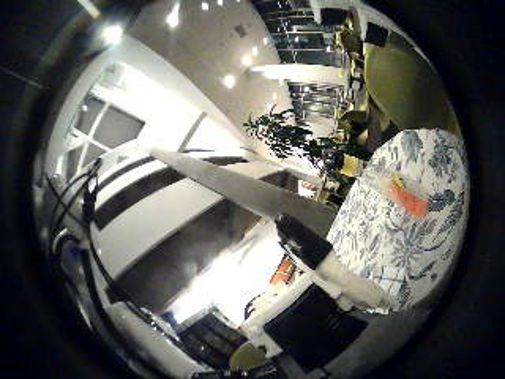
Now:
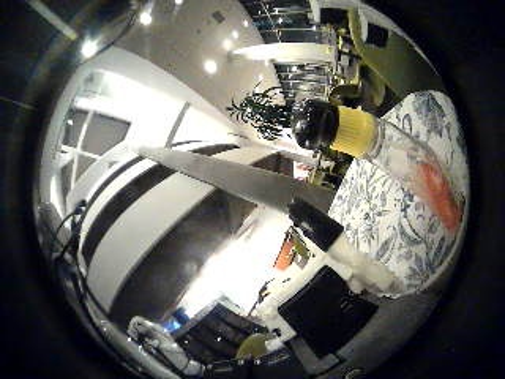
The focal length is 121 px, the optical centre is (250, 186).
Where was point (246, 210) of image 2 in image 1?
[249, 224]
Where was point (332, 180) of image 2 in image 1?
[335, 201]
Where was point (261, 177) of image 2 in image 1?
[268, 191]
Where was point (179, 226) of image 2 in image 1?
[181, 231]
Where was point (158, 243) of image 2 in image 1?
[161, 243]
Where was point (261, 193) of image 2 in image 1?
[267, 206]
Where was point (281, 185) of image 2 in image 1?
[287, 201]
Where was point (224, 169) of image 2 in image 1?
[233, 180]
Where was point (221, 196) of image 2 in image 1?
[227, 206]
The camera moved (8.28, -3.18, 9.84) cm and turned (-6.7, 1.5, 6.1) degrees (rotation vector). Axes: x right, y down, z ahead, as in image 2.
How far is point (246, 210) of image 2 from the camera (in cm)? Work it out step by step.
Match in image 1: (249, 224)
Lens distortion: small
Corrected for the turn = (249, 224) rotated by (6.7, -1.5, -6.1) degrees = (249, 209)
Shift in x = 249 - 246 = 3 px, too small to triangulate
Estimated depth ≈ 342.3 cm
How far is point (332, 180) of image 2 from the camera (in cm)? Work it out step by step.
Match in image 1: (335, 201)
Lens distortion: too large to triangulate
Estimated depth ≈ 254.0 cm
